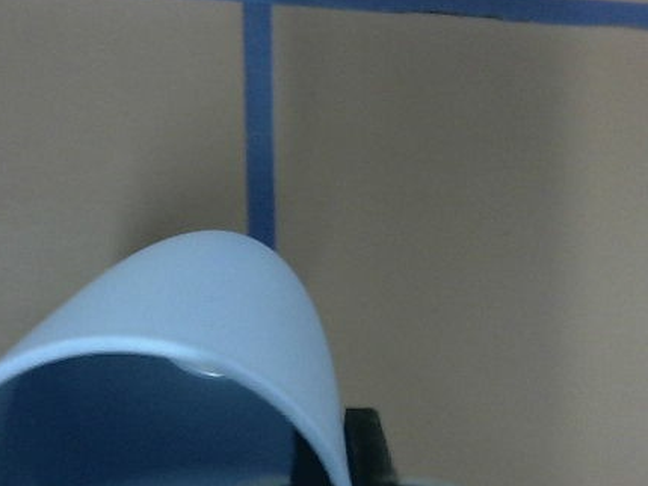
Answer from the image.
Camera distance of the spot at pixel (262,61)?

9.3 inches

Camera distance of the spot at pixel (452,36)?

10.2 inches

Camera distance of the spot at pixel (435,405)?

10.8 inches

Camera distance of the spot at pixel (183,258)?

6.8 inches

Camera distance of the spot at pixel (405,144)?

10.1 inches

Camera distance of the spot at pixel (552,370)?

11.4 inches

